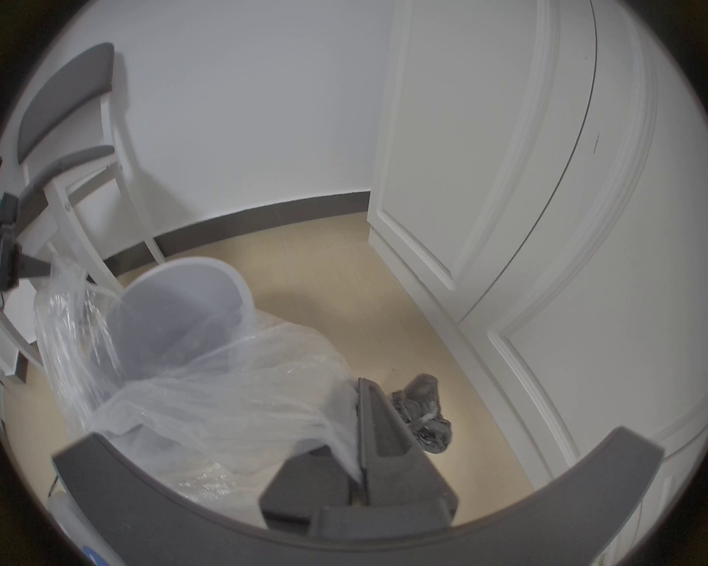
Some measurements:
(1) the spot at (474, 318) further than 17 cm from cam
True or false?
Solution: true
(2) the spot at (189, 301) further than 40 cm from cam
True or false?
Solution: false
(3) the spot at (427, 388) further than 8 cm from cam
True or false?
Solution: true
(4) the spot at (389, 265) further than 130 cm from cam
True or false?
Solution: false
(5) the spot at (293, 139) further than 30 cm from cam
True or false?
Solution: true
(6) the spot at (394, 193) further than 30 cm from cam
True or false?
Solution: true
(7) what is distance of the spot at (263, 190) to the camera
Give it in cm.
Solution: 56.2 cm
